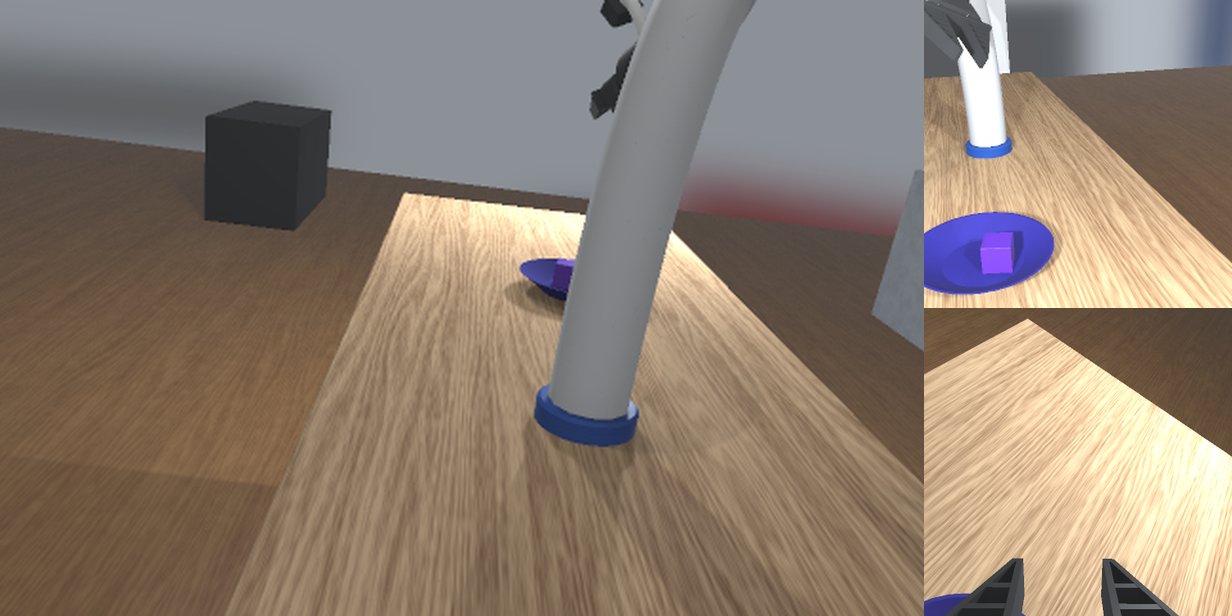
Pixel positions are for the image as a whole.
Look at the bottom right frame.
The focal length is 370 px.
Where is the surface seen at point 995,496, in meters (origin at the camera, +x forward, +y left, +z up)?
(0.411, 0.092, -0.039)

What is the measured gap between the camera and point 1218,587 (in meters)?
0.457

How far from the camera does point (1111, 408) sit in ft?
1.964

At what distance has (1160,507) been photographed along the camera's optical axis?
50.4cm

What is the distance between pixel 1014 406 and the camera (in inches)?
20.22

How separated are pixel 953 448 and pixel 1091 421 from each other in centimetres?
21.5

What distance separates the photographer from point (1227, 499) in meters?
0.570

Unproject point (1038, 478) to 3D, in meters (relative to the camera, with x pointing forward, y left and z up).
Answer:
(0.451, 0.048, -0.020)

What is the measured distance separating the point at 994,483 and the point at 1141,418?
0.291 metres

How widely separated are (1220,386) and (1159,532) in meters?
2.148

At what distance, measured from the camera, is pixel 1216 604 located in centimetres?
44.0

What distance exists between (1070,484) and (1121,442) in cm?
13.3

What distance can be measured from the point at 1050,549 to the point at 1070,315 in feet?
6.675

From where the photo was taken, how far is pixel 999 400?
509mm

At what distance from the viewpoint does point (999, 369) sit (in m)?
0.549

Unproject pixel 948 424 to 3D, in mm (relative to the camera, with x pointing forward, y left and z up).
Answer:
(447, 158, 45)

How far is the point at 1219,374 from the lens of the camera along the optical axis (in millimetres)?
2485
